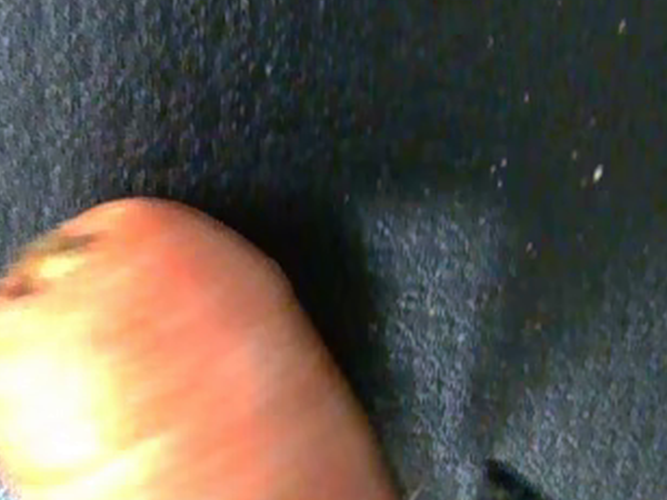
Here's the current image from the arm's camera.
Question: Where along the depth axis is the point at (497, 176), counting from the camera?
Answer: 88 millimeters

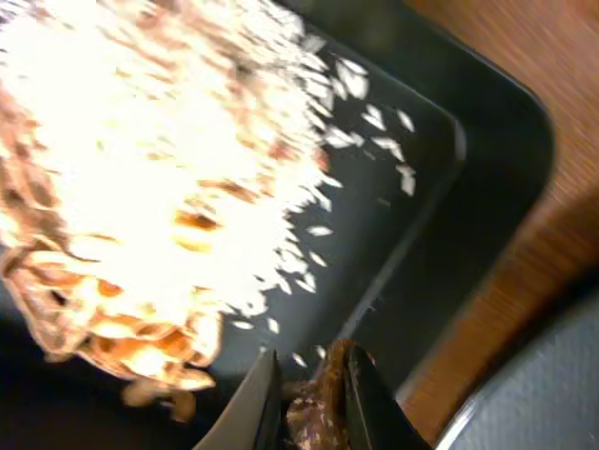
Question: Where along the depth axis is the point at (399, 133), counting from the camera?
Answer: 148 millimeters

